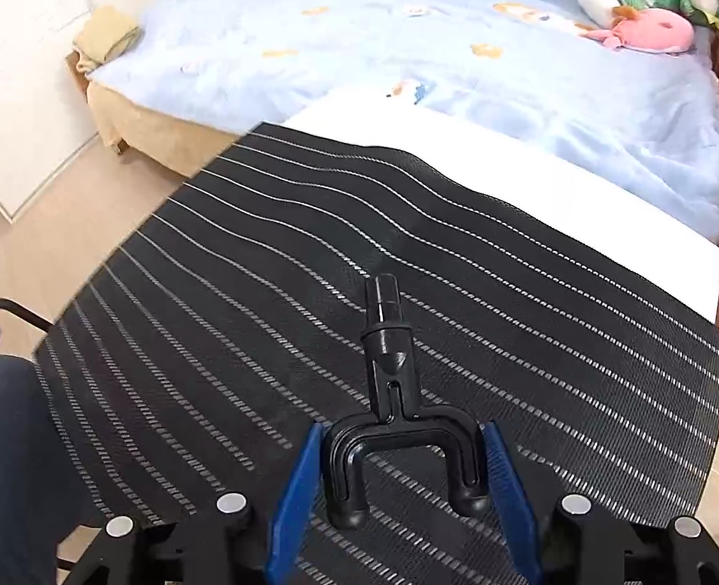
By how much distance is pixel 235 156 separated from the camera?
0.33m

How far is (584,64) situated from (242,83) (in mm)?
609

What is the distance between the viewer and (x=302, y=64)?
57.0 cm

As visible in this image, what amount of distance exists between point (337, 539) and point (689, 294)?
25.4 centimetres

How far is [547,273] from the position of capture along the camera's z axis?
0.21 m

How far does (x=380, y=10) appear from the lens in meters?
0.79

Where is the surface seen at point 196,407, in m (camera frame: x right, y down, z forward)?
(-0.088, 0.058, 0.189)

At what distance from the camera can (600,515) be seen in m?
0.06

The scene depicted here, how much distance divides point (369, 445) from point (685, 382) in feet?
0.60

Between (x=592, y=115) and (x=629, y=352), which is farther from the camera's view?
(x=592, y=115)

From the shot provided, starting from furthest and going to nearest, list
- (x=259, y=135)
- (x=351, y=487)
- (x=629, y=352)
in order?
1. (x=259, y=135)
2. (x=629, y=352)
3. (x=351, y=487)

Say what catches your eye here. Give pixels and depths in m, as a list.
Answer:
- striped mat (272,300): 0.219 m

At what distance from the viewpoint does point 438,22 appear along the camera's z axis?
0.70m

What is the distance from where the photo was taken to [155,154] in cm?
96.7

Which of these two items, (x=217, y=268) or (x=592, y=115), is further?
(x=592, y=115)

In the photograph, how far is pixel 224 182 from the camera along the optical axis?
1.011ft

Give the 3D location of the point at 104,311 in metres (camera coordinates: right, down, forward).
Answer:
(-0.191, 0.009, 0.248)

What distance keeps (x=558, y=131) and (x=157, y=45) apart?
3.951 ft
